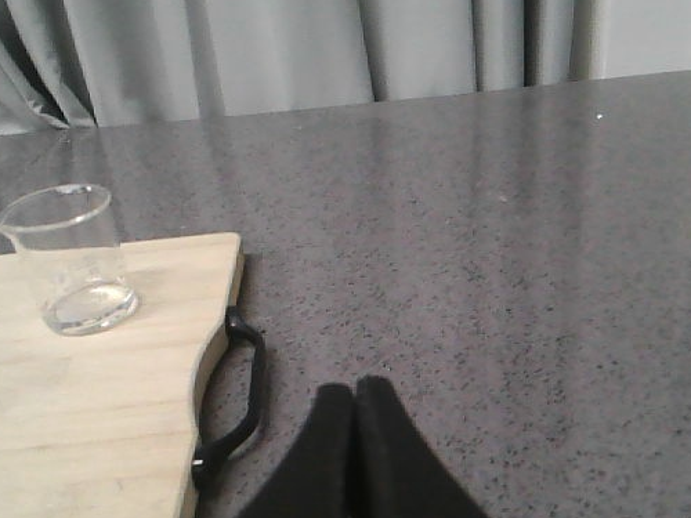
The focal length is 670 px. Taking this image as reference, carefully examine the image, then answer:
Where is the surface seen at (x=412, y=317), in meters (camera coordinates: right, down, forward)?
(0.035, 0.031, 0.356)

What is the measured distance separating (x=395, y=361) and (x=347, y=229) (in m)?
0.150

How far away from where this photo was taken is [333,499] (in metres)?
0.079

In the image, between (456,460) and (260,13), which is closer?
(456,460)

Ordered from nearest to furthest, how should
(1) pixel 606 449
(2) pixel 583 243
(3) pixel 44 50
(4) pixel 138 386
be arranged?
1. (1) pixel 606 449
2. (4) pixel 138 386
3. (2) pixel 583 243
4. (3) pixel 44 50

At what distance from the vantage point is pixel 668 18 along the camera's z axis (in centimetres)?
69.5

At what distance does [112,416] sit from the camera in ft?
0.915

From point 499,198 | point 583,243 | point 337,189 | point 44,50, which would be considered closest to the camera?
point 583,243

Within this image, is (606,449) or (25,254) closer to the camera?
(606,449)

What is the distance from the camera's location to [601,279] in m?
0.371

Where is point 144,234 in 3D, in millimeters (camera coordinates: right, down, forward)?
(-141, -18, 478)

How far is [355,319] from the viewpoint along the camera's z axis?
1.175 ft

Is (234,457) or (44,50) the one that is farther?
(44,50)

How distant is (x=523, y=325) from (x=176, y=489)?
0.185 m

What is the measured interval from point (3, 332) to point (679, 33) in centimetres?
68.6

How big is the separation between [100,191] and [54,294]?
0.054 metres

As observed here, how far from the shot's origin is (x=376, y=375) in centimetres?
31.6

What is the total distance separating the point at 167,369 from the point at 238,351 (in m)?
0.045

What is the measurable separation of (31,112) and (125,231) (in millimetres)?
318

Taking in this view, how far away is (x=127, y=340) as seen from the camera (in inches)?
12.90

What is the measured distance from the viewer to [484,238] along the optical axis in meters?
0.427

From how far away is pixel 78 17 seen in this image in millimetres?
668

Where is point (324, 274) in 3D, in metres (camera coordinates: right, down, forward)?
(-0.013, 0.009, 0.405)
